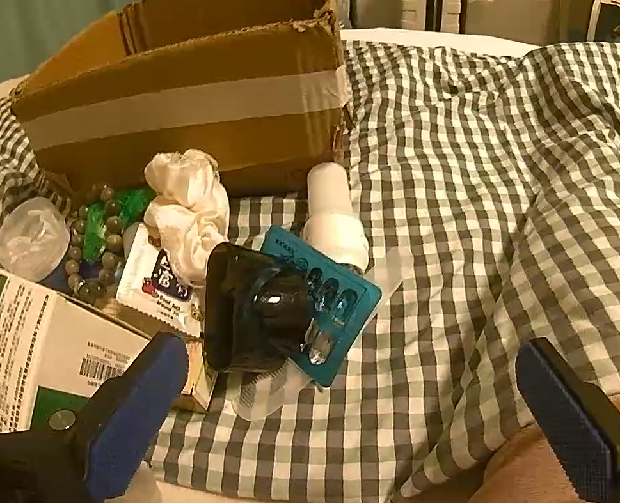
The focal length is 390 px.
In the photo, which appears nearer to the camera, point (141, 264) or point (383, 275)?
point (141, 264)

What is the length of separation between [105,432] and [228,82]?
23.0 cm

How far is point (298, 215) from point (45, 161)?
0.230 metres

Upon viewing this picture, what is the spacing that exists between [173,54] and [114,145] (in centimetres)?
9.3

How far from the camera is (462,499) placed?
0.169 meters

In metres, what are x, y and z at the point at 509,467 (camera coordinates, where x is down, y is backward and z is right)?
(0.088, -0.125, 0.076)

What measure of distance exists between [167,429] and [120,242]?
0.122 meters

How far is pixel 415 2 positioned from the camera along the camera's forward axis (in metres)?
1.430

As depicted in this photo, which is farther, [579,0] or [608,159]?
[579,0]

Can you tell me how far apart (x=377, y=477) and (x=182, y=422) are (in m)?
0.118

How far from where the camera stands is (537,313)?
7.05 inches

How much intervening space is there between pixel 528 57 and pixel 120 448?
19.70 inches

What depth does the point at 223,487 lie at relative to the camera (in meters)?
0.188

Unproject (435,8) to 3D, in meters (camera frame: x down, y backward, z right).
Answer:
(-1.072, -1.438, 0.532)

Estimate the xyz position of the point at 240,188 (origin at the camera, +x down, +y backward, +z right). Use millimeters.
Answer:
(-51, -320, -58)

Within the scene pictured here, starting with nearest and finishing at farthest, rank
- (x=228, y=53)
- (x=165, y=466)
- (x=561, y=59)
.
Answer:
(x=165, y=466)
(x=228, y=53)
(x=561, y=59)

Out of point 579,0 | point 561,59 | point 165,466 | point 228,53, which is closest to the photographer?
point 165,466

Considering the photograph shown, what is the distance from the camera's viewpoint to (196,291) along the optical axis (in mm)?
233

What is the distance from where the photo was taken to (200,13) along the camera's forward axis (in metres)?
0.395

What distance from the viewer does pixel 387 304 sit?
25.8 cm

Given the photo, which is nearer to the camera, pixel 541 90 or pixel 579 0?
pixel 541 90

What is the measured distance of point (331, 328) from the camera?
227mm

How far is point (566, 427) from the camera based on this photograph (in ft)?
0.226
